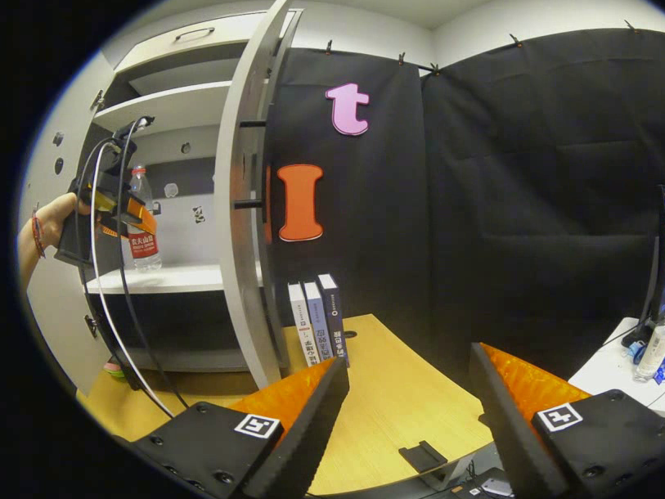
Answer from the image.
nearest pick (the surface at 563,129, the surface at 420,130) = the surface at 563,129
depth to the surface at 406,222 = 1068 millimetres
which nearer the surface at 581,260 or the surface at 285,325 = the surface at 581,260
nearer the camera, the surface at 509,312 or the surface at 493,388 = the surface at 493,388
